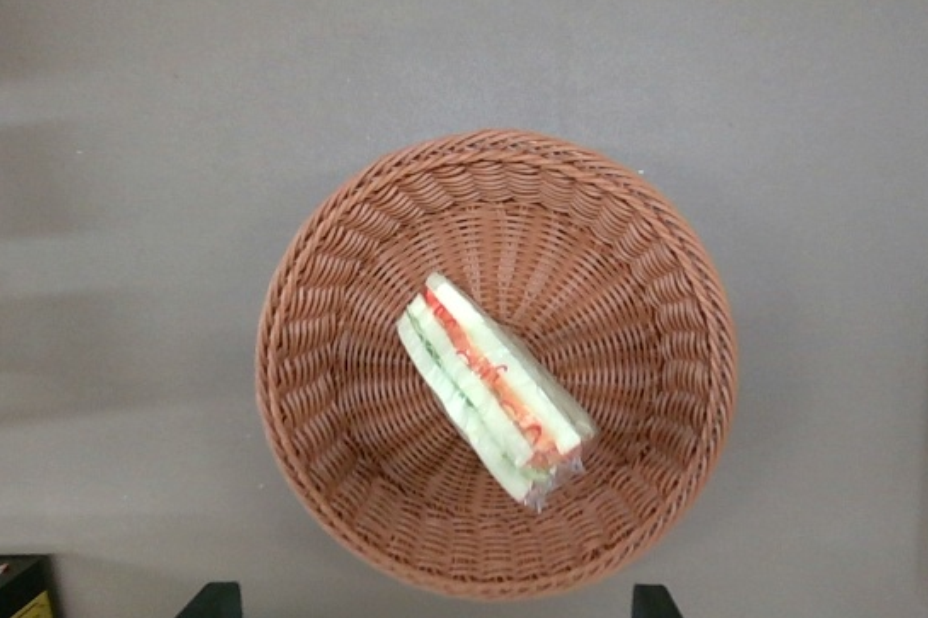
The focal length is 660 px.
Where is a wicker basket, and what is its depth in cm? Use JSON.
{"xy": [561, 240], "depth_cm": 42.0}
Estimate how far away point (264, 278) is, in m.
0.445
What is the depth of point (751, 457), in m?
0.466
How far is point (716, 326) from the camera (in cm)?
38.5
